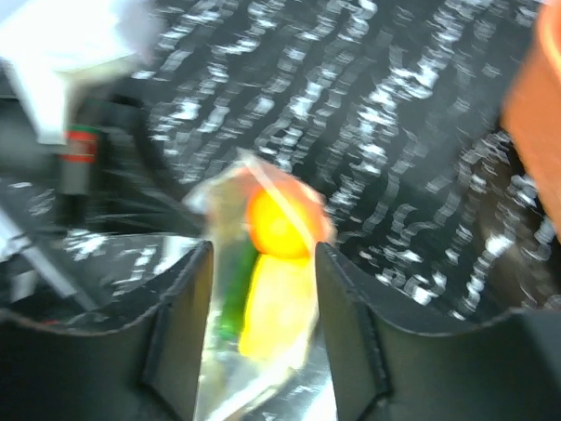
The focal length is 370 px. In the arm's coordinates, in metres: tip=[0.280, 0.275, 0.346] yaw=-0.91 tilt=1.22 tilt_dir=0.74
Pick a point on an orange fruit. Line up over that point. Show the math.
Orange fruit: pixel (277, 237)
Where the gripper would land: (327, 304)
Gap right in the picture ≈ -0.030 m
Gap up in the picture ≈ 0.048 m
Picture right, in the arm's axes = (cos(yaw), sin(yaw)) = (cos(-0.91), sin(-0.91)) = (0.614, -0.790)
Picture up, in the arm's axes = (-sin(yaw), cos(yaw)) = (0.790, 0.614)
Move = gap right · picture right + gap up · picture up = -0.030 · (0.614, -0.790) + 0.048 · (0.790, 0.614) = (0.020, 0.053) m
New position = tip + move = (0.280, 0.275) + (0.020, 0.053) = (0.300, 0.328) m
Length of the move = √(0.020² + 0.053²) = 0.057 m
Lined up before moving (within 0.02 m)? 0.057 ≥ 0.02, so no
